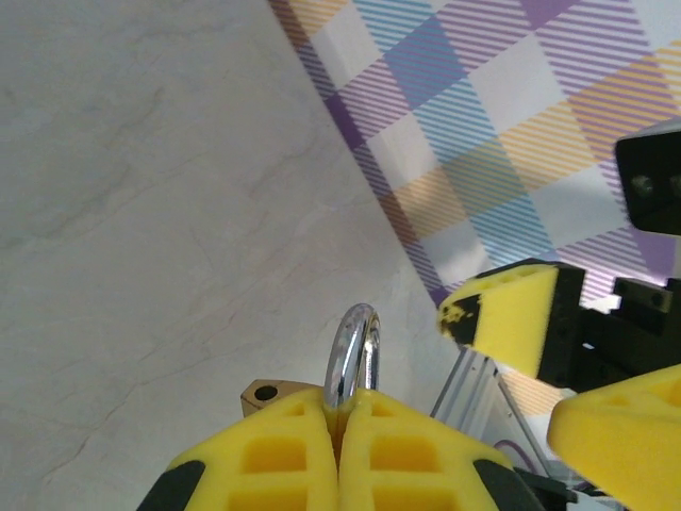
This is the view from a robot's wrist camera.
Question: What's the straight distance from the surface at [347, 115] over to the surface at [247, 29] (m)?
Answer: ~0.199 meters

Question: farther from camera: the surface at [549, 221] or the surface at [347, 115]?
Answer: The surface at [347, 115]

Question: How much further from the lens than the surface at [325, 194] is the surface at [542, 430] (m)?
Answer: ~0.181 meters

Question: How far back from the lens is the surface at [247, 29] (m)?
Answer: ~0.506 meters

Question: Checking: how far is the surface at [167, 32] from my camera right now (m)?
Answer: ~0.413 meters

